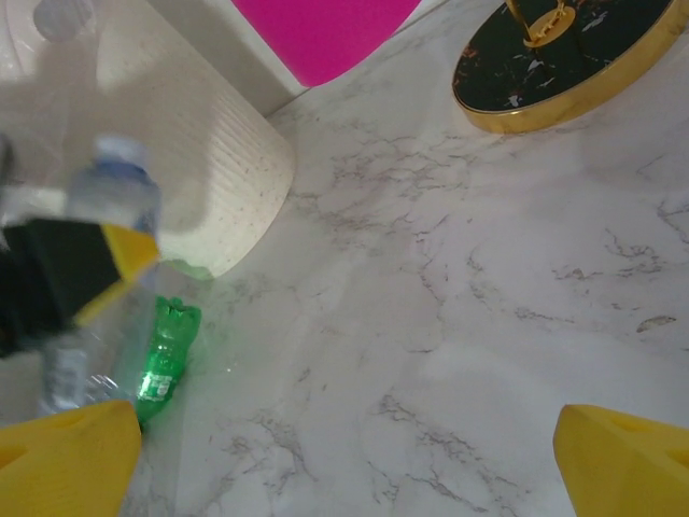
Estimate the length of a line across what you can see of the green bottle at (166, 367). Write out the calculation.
True size ≈ 11.9 cm
Opposite edges: (157, 413), (180, 300)
Size in the image = √((180 − 157)² + (413 − 300)²) = 115 px
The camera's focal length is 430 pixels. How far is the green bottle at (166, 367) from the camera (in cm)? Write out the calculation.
Distance from the camera = focal length × true size / size in the image = 430 × 11.9 / 115 = 44.5 cm
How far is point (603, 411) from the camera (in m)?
0.085
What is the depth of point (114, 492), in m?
0.086
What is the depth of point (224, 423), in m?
0.361
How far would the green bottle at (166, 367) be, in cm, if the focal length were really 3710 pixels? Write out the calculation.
Distance from the camera = focal length × true size / size in the image = 3710 × 11.9 / 115 = 383.9 cm
